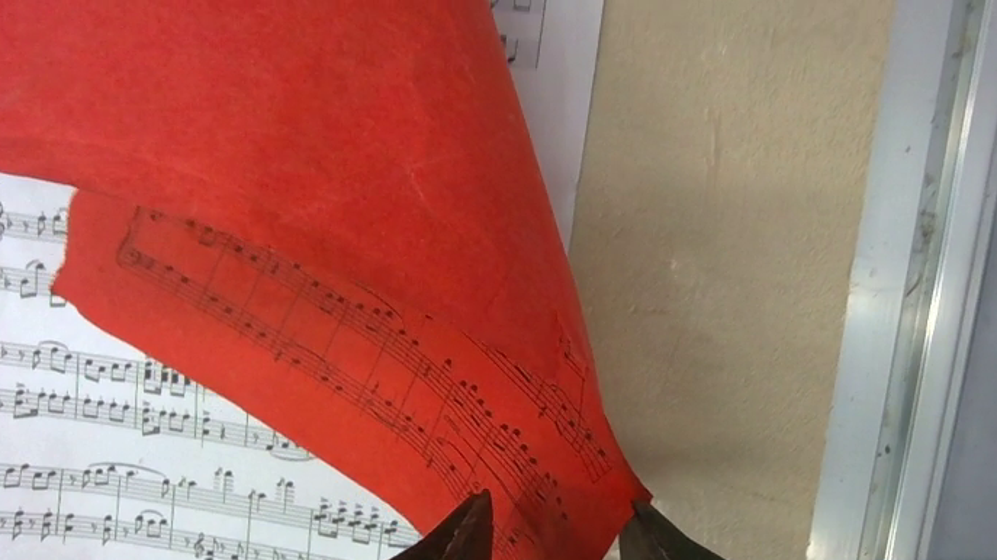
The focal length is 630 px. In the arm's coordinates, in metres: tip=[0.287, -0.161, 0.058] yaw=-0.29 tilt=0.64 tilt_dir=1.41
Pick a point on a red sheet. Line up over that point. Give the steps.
Red sheet: at (315, 248)
Spot straight below the gripper: (559, 488)
Gap right in the picture ≈ -0.065 m
Gap up in the picture ≈ 0.061 m
Picture right, in the arm's axes = (cos(yaw), sin(yaw)) = (cos(-0.29), sin(-0.29)) = (0.958, -0.286)
Picture up, in the arm's axes = (-sin(yaw), cos(yaw)) = (0.286, 0.958)
Move = gap right × picture right + gap up × picture up = -0.065 × (0.958, -0.286) + 0.061 × (0.286, 0.958) = (-0.045, 0.077) m
Target = tip + move = (0.287, -0.161) + (-0.045, 0.077) = (0.242, -0.084) m
Length of the move = √((-0.045)² + 0.077²) = 0.089 m
Already lined up (within 0.02 m)? 0.089 ≥ 0.02, so no
